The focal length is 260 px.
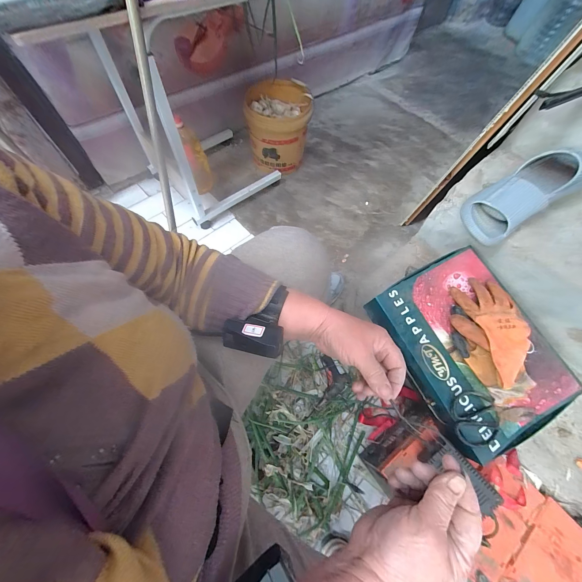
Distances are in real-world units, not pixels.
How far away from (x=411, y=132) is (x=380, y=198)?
46.4 centimetres

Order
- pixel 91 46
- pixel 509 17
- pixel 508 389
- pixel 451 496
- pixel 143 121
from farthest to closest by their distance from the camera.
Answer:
pixel 509 17 > pixel 143 121 > pixel 91 46 > pixel 508 389 > pixel 451 496

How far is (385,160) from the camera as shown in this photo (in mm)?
1180

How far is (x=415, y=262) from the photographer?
71.2 centimetres

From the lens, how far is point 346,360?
0.963 feet

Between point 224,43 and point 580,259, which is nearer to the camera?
point 580,259

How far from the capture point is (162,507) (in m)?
0.176

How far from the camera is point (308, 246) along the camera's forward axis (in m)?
0.404

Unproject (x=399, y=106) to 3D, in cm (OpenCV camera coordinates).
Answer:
(57.4, -97.3, 134.8)

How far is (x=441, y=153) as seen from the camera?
46.52 inches

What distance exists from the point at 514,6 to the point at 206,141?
206.2 cm

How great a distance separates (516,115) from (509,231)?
0.293 metres

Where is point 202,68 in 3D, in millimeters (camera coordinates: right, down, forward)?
(-318, -795, 914)

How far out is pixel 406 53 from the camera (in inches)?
59.10

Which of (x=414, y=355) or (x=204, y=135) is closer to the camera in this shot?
(x=414, y=355)

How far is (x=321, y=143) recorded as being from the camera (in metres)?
1.187

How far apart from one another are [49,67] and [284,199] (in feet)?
2.440

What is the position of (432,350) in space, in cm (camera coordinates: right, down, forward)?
(29.4, 12.4, 53.1)

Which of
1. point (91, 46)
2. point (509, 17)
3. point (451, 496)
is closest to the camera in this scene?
point (451, 496)

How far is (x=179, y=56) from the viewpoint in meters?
0.847

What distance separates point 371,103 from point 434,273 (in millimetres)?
1237

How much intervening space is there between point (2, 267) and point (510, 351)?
0.690 m

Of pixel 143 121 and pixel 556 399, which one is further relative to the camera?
pixel 143 121
